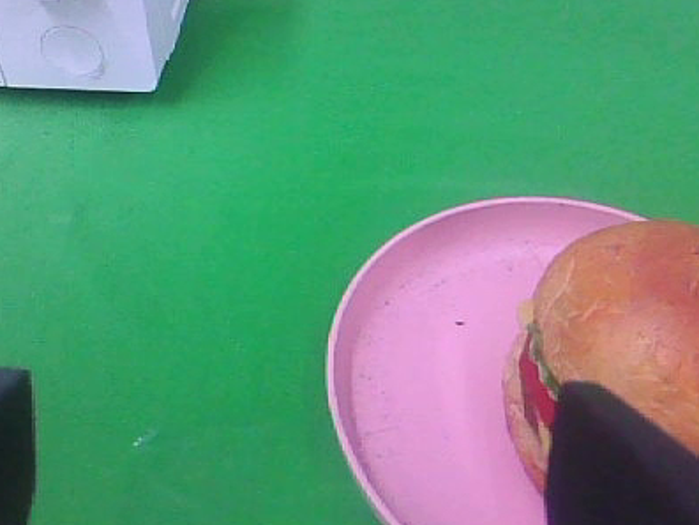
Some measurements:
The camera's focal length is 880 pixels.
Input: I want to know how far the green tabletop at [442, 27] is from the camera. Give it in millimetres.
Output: 580mm
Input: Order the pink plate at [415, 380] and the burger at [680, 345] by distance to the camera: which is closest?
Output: the burger
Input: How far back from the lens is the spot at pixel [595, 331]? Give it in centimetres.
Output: 31.9cm
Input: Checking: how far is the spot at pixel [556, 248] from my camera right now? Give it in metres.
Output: 0.449m
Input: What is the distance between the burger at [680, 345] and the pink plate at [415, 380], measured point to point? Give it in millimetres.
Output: 130mm
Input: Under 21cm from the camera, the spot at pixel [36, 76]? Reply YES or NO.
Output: NO
